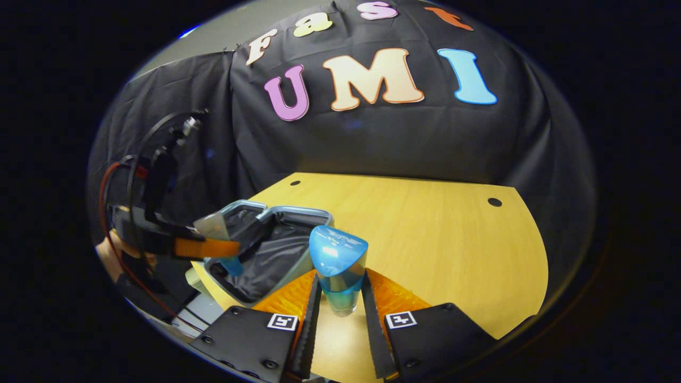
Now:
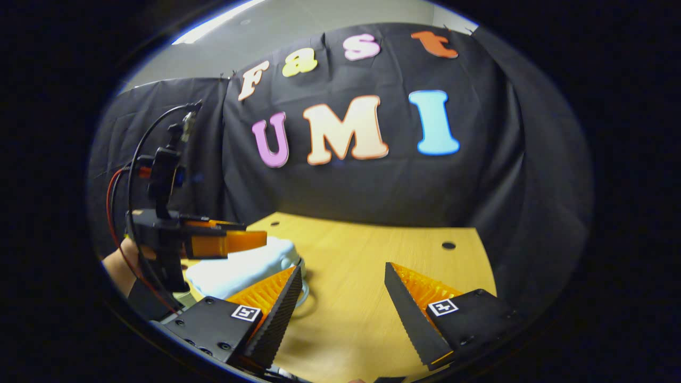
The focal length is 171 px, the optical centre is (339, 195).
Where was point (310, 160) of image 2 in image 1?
[335, 107]
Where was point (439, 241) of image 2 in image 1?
[484, 197]
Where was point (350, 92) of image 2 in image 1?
[374, 45]
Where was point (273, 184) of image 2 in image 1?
[291, 141]
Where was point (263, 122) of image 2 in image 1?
[276, 78]
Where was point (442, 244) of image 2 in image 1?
[488, 200]
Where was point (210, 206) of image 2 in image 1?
[222, 174]
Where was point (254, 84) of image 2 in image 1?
[263, 48]
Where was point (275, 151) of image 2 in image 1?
[293, 103]
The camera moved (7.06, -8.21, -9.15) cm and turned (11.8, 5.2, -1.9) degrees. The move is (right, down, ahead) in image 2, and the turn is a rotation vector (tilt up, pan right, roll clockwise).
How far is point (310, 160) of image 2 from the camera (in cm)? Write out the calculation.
Match in image 1: (335, 107)
Lens distortion: too large to triangulate
Depth by eye ≈ 80.9 cm
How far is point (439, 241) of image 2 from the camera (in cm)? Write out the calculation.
Match in image 1: (484, 197)
Lens distortion: too large to triangulate
Depth by eye ≈ 58.2 cm
